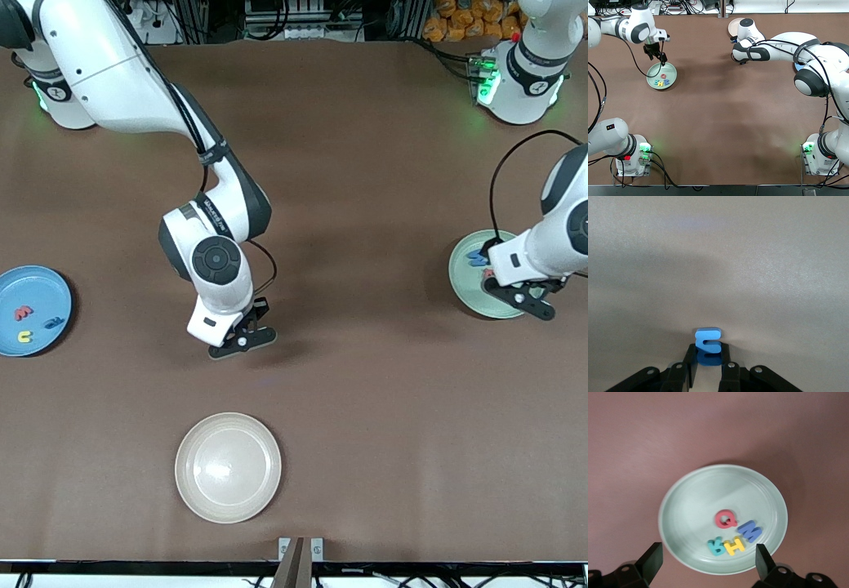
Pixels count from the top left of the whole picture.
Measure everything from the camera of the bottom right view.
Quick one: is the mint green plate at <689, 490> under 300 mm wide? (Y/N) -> Y
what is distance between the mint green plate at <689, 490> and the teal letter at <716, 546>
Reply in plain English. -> Close to 113 mm.
